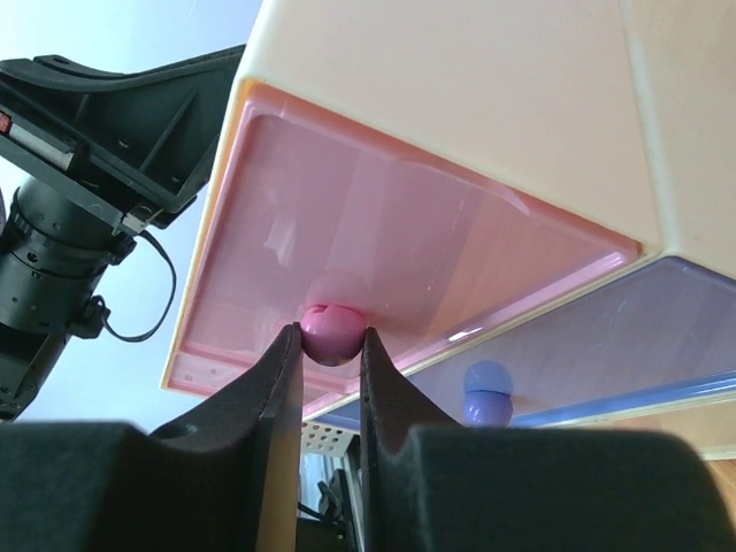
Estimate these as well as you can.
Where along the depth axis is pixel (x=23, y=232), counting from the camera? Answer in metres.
About 0.256 metres.
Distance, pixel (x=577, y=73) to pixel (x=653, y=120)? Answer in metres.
They're about 0.020 metres apart.
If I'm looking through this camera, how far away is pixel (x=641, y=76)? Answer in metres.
I'd say 0.114 metres.
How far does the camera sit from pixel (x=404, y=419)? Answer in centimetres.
Close to 7.9 centimetres.
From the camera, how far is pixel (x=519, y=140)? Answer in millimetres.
Close to 93 millimetres.
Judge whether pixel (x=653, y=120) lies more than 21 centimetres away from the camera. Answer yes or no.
no
